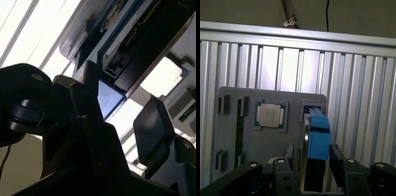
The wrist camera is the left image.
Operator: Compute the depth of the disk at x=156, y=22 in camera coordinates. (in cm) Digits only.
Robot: 13.4
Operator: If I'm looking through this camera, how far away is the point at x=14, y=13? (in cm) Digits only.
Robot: 28.1
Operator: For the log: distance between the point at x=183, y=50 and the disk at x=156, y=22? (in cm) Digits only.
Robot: 16.5
